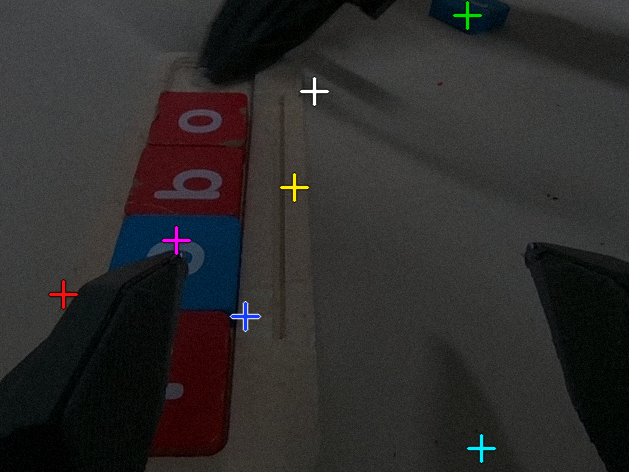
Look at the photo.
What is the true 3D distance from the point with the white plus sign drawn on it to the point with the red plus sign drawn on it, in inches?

around 4.9 in

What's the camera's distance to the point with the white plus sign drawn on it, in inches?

around 8.1 in

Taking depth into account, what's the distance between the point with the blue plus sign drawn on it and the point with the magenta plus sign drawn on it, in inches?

around 1.1 in

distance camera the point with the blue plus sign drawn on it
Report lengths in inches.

around 4.9 in

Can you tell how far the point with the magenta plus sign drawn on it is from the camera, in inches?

around 5.2 in

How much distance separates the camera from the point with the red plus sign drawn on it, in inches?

around 5.2 in

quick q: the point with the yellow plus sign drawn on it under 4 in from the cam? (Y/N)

N

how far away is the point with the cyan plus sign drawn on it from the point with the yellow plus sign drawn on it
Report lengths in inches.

around 3.7 in

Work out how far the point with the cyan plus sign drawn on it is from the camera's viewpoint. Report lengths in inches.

around 4.3 in

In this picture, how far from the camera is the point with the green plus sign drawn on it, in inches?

around 9.7 in

